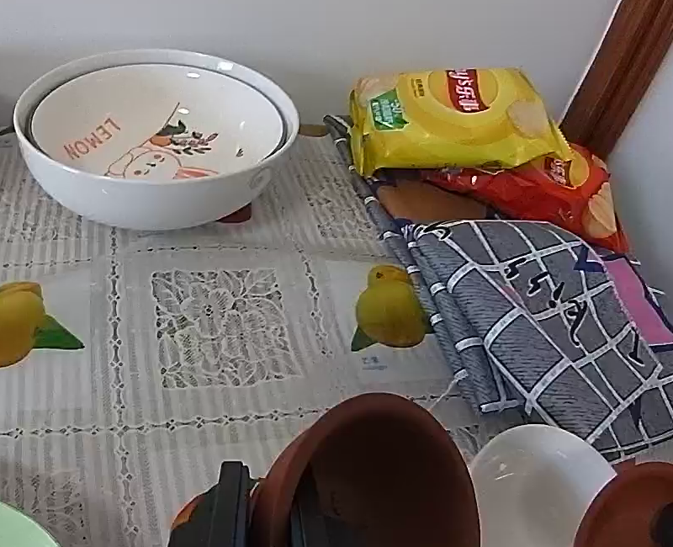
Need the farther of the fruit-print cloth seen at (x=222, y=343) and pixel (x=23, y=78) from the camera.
Pixel (x=23, y=78).
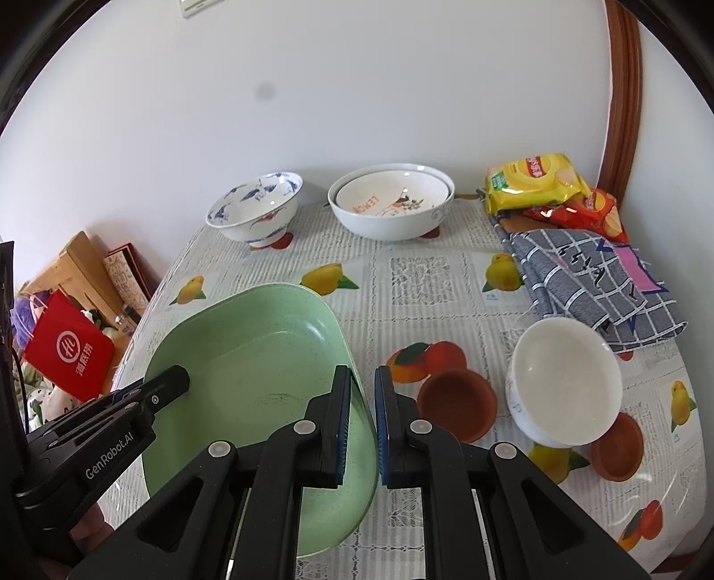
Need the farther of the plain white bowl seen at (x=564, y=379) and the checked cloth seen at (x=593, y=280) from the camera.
The checked cloth.
